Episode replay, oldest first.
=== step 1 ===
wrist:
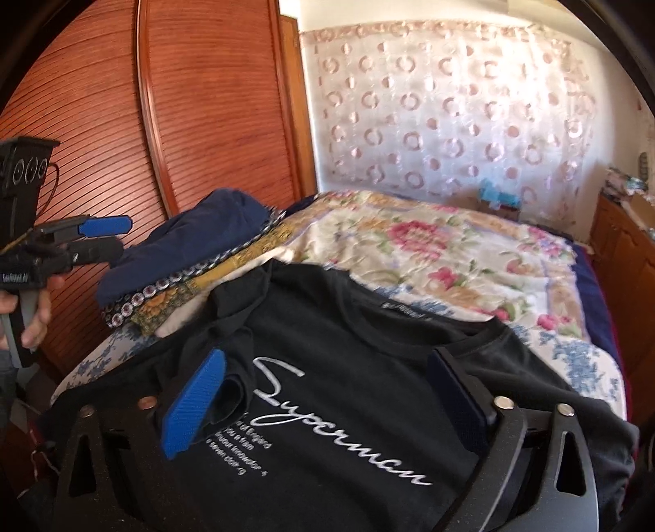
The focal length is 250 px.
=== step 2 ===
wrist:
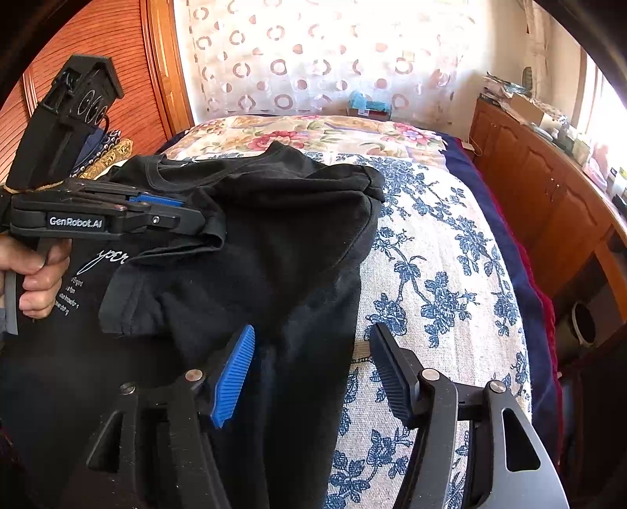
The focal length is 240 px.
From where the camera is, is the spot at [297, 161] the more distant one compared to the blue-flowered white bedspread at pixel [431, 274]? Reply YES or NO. YES
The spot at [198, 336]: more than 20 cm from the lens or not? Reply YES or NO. NO
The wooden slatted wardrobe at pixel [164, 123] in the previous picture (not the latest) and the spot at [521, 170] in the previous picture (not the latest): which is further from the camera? I think the spot at [521, 170] in the previous picture (not the latest).
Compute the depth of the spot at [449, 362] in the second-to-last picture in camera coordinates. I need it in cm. Estimated at 9.3 cm.
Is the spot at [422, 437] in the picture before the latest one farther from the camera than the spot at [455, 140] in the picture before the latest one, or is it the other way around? Probably the spot at [455, 140] in the picture before the latest one.
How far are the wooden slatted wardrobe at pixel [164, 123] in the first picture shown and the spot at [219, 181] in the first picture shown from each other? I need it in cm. roughly 34.2 cm
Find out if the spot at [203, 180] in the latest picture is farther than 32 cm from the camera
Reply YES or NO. NO
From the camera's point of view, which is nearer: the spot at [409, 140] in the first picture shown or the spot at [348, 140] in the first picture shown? The spot at [409, 140] in the first picture shown is closer to the camera.
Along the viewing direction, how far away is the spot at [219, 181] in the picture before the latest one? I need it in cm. Roughly 89.6 cm from the viewpoint.
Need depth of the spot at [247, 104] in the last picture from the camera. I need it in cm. I'd say 161.3 cm.
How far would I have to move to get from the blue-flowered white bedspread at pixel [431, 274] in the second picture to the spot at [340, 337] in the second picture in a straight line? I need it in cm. They're about 7.3 cm apart.
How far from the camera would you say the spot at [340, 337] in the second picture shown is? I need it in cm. The camera is 11.4 cm from the spot at [340, 337] in the second picture shown.
